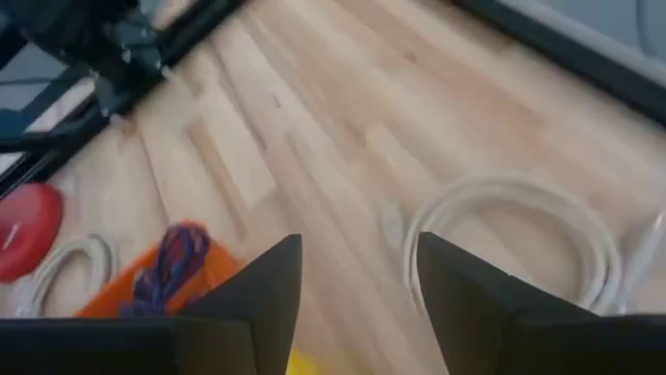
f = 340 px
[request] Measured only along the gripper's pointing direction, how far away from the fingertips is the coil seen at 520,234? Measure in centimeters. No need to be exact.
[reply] 12 cm or so.
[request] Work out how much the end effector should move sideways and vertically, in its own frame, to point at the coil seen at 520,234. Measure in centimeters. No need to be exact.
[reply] You'd move 13 cm to the right and 6 cm down.
